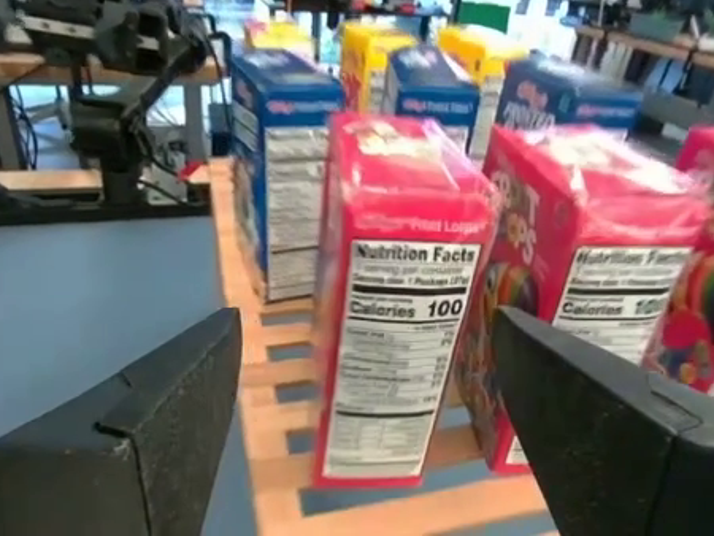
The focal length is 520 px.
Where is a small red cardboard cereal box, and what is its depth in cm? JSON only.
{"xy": [408, 195], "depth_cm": 15.1}
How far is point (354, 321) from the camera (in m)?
0.168
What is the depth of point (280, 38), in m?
0.344
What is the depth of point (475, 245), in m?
0.158
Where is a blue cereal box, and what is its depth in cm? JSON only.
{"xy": [430, 84], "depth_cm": 24.9}
